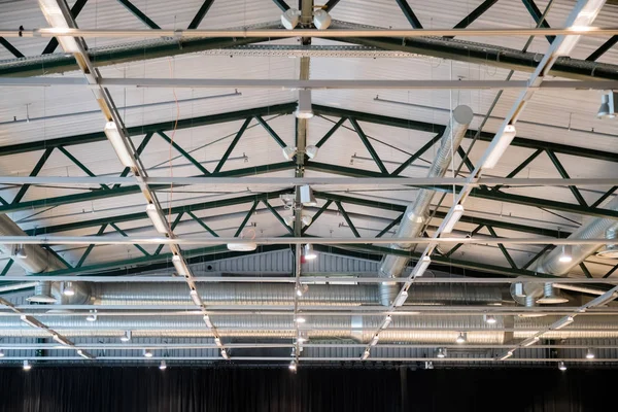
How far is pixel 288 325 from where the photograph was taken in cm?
2781

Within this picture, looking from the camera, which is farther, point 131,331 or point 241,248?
point 131,331

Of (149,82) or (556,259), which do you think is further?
(556,259)

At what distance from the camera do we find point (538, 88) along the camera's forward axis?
1236cm

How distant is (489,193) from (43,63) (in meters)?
10.0

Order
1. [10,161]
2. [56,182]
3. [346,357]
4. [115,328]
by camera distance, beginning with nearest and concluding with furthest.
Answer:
[56,182] → [10,161] → [115,328] → [346,357]

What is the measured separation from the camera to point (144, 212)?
23516 mm

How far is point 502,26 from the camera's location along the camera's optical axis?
45.4ft

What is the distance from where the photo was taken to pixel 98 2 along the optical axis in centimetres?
1308

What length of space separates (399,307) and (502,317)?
4.71 meters

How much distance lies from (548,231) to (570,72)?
11.3 meters

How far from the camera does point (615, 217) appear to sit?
17969 mm

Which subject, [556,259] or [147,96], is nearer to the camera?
[147,96]

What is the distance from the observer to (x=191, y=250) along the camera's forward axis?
25.0 meters

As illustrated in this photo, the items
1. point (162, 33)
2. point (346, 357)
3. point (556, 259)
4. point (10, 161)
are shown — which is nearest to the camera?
point (162, 33)

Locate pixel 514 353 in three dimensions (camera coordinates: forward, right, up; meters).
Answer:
(34.66, 8.28, -5.96)

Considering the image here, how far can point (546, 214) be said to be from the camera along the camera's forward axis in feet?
73.5

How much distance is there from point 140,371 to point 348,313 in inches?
508

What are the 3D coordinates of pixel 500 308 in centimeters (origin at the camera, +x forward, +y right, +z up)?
(2484, 552, -296)

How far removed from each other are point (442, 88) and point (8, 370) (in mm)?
27494

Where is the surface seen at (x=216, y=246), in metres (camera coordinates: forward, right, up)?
(25.70, -2.76, -1.22)

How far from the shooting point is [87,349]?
107ft

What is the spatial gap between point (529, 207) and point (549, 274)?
237cm
